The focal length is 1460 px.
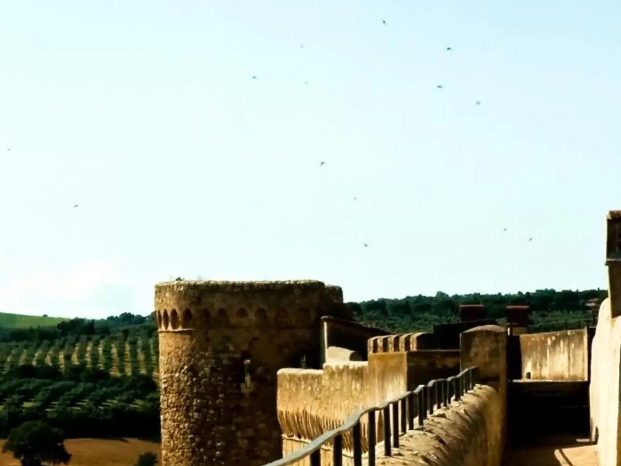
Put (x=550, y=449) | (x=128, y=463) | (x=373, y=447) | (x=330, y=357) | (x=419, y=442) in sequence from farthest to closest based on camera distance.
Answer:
(x=128, y=463), (x=330, y=357), (x=550, y=449), (x=419, y=442), (x=373, y=447)

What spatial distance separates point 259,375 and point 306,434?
2.47 m

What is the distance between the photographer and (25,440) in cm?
7048

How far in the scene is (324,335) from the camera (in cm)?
2520

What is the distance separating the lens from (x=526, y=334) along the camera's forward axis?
24.6m

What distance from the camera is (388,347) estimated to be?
23222 millimetres

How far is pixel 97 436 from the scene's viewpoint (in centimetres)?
7739

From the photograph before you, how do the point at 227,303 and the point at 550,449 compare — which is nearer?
the point at 550,449

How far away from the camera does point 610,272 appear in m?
16.0

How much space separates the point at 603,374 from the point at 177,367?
10421 mm

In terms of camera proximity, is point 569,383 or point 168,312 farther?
point 168,312

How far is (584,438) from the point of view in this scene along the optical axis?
66.6ft

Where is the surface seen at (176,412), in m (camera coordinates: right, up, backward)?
(-2.37, -3.16, -25.55)

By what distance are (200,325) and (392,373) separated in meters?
6.82

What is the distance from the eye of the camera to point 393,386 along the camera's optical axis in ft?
62.5

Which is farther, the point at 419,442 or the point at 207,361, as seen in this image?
the point at 207,361

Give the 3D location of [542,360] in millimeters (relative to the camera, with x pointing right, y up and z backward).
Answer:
(3622, -1998, -22811)

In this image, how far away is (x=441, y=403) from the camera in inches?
572

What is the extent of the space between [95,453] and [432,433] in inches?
2529

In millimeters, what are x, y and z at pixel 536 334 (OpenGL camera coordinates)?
(3577, -1620, -23181)

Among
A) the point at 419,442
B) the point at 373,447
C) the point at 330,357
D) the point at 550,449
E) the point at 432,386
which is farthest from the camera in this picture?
the point at 330,357

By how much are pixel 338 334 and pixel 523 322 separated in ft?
11.1

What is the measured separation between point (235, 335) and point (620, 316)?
1039cm
